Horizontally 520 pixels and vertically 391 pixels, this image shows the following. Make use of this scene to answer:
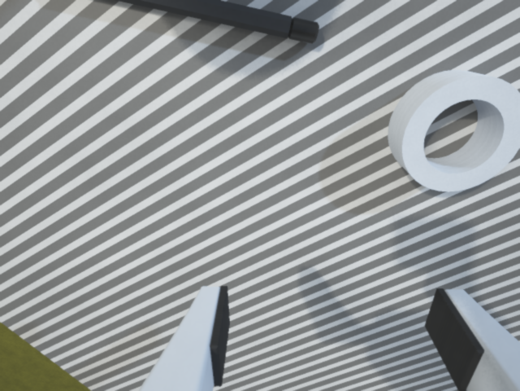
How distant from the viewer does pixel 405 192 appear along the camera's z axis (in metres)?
0.169

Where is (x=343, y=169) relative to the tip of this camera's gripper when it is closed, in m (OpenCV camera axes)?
(0.020, -0.049, 0.059)

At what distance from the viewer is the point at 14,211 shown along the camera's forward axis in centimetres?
18.1

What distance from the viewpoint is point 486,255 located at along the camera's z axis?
18.6 cm

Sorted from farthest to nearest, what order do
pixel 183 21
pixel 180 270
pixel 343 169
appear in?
pixel 180 270, pixel 343 169, pixel 183 21

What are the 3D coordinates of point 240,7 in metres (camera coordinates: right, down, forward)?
(-0.008, -0.074, 0.128)

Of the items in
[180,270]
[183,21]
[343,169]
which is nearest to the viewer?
[183,21]

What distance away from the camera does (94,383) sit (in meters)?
0.251

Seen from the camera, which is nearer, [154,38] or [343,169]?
[154,38]

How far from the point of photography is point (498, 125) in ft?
0.450

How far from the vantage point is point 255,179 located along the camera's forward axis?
0.552 feet

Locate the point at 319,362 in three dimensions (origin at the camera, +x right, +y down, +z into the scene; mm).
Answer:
(43, 120, 233)

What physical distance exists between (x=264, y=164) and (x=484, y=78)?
0.098m

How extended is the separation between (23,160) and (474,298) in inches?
10.60

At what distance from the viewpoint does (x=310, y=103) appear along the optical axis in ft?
0.492

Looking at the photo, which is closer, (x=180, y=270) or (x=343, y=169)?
(x=343, y=169)

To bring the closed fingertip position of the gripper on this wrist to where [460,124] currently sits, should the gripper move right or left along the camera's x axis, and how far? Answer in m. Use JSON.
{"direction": "right", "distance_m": 0.072}

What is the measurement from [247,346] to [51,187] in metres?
0.160

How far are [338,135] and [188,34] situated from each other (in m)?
0.081

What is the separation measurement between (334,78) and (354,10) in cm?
2.7

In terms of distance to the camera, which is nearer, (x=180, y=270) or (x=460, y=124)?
(x=460, y=124)

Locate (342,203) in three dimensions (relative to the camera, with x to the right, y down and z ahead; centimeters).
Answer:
(4.4, 0.4, 17.3)

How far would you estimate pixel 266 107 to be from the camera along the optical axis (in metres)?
0.151

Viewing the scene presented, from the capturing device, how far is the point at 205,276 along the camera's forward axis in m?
0.199

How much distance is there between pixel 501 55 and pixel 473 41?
0.047ft

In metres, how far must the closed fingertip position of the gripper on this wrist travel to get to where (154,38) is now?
0.128
